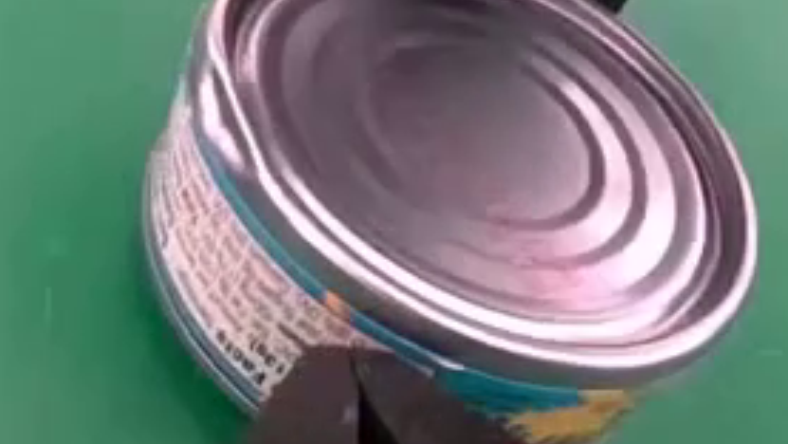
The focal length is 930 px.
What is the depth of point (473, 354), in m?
0.101
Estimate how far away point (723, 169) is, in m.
0.127
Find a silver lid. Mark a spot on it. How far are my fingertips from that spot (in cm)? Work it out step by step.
Where the fingertips would meet: at (348, 390), depth ≈ 10.9 cm
Silver lid: at (470, 149), depth ≈ 11.8 cm
Ahead = object depth − fingertip depth = 11.8 − 10.9 = 0.9 cm
Right of the fingertips ≈ 1.6 cm
Down from the fingertips ≈ -2.9 cm
Total distance = √(ahead² + right² + down²) = √(0.9² + 1.6² + (-2.9)²) = 3.4 cm
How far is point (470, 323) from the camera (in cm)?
10.1
